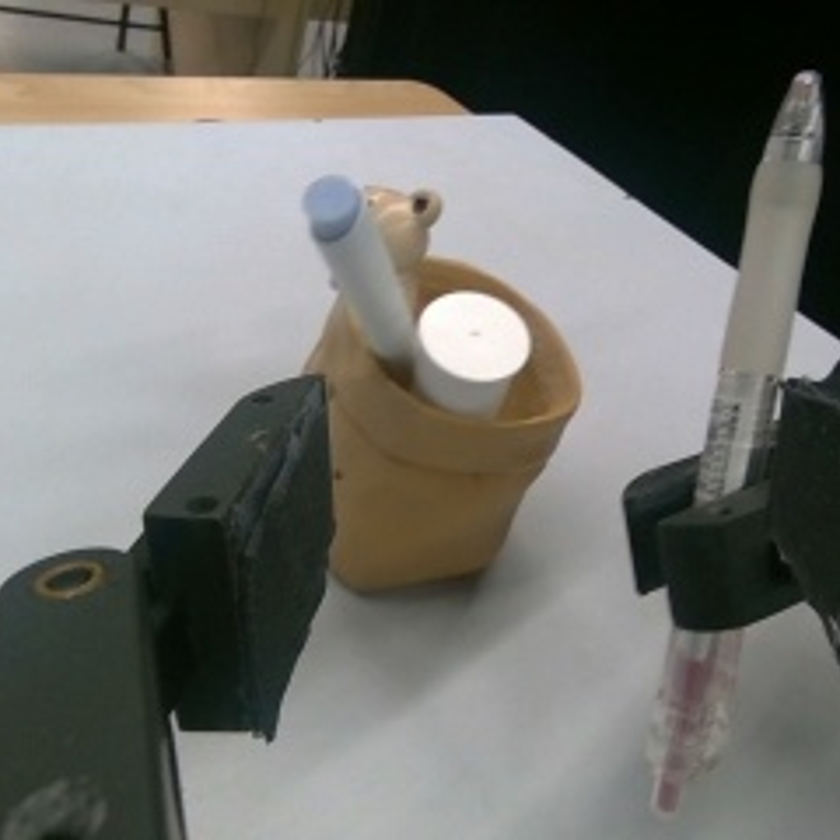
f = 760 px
- Set the gripper width for the thick white marker located at column 470, row 351: how wide is it? In mm, please.
- Close to 24 millimeters.
- Estimate the true distance between the tan bear-shaped pen cup located at column 435, row 502 and the thick white marker located at column 470, row 351. In mm, please.
- roughly 47 millimeters
- Report the depth value at the tan bear-shaped pen cup located at column 435, row 502. In mm, please.
- Approximately 203 millimeters.
- Tell me how far into the scene the thinner grey-capped pen located at column 358, row 264 sits, measured from the camera. In mm, please.
- Its depth is about 152 millimeters.
- what depth is the thick white marker located at column 470, row 351 at
In mm, please.
- It's 176 millimeters away.
